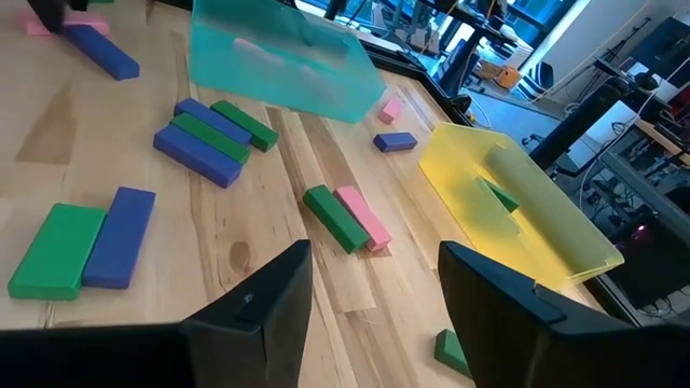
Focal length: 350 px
If a robot told to pick up whichever of the blue block near x=109, y=269 or the small pink plastic bar block near x=346, y=193 is on the right grabbed the wrong one, which did it grab? Return JSON.
Answer: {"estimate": "the blue block"}
If this photo were rotated 90 degrees clockwise, would the small pink plastic bar block near x=346, y=193 be below or above the green block near x=46, y=278? Return JSON.
Answer: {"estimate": "below"}
Which statement about distance from the camera is true: the small pink plastic bar block near x=346, y=193 is nearer or the blue block near x=109, y=269 is nearer? Return JSON.
Answer: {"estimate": "the blue block is nearer"}
Suppose the picture is drawn on a screen starting at its top row. Which shows up first, the blue block near x=109, y=269 or the small pink plastic bar block near x=346, y=193? Return JSON.
Answer: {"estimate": "the small pink plastic bar block"}
Would a camera move just long enough to touch the green block near x=46, y=278 be too short to touch the small pink plastic bar block near x=346, y=193? Return JSON.
Answer: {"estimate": "yes"}
